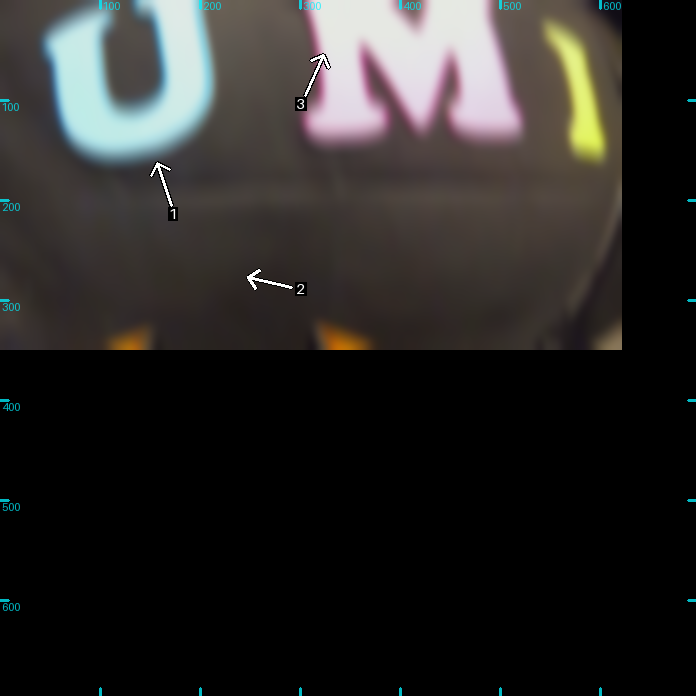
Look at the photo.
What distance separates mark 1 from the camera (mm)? 390 mm.
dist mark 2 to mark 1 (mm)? They're about 241 mm apart.
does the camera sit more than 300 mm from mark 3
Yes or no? Yes
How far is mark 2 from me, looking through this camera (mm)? About 423 mm from the camera.
